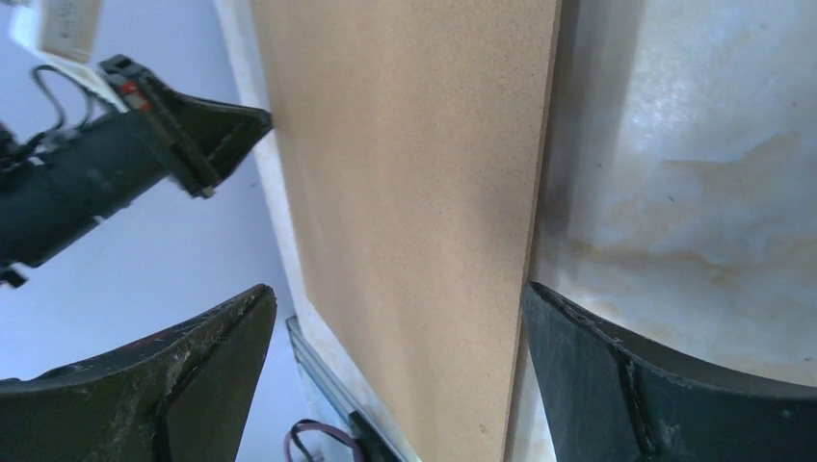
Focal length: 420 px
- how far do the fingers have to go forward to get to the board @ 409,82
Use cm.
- 9.7 cm
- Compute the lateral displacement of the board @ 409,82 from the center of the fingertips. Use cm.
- right by 0.5 cm
